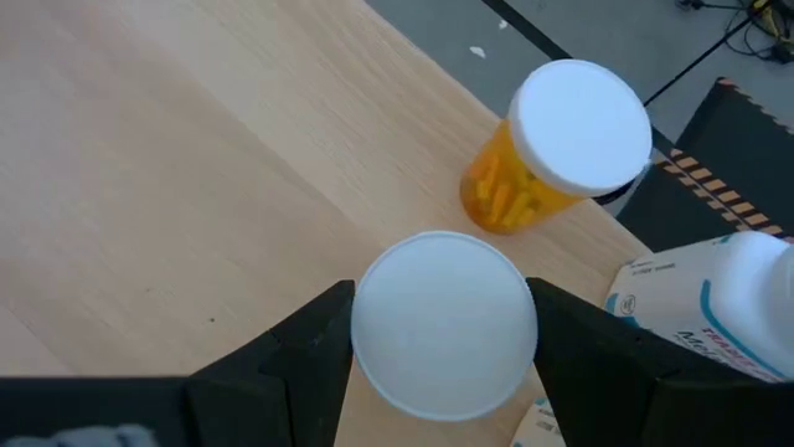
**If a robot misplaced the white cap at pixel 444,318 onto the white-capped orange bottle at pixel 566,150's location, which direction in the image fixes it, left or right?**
left

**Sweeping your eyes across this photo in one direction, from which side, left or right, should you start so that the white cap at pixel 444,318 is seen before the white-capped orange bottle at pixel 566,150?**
left

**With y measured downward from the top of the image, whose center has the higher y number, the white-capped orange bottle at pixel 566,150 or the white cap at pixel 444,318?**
the white cap

